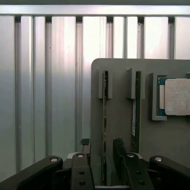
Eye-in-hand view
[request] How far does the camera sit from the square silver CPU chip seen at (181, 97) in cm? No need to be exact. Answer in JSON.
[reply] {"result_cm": 18}
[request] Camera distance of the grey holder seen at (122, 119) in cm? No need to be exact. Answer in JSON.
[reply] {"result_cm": 20}
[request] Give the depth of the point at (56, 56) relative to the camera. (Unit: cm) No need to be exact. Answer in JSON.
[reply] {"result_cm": 20}
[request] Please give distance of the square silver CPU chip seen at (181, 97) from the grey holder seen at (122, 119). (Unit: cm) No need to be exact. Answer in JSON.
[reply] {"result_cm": 7}
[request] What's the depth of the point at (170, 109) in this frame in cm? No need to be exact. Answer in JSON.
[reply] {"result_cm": 18}
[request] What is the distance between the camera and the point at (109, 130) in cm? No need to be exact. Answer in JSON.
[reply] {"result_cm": 20}
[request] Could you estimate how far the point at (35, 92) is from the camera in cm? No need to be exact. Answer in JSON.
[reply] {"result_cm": 20}
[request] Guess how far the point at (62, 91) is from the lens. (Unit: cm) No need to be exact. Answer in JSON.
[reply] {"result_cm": 20}
